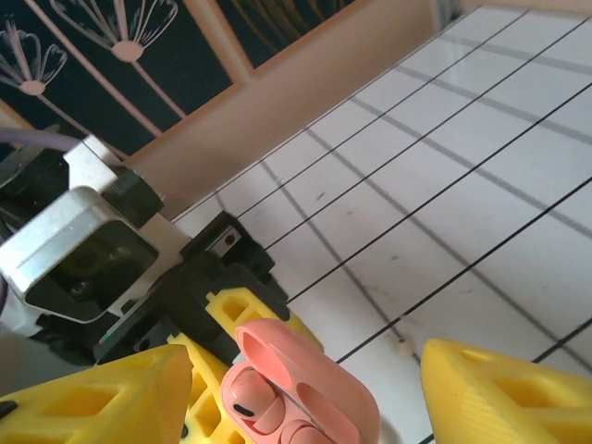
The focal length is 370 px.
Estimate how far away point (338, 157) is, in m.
0.573
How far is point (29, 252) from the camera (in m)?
0.122
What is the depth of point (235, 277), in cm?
16.7
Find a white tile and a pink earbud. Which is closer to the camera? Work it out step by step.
White tile: at (334, 309), depth ≈ 40.8 cm
Pink earbud: at (253, 401), depth ≈ 12.2 cm
Depths: 12.2 < 40.8
Answer: pink earbud
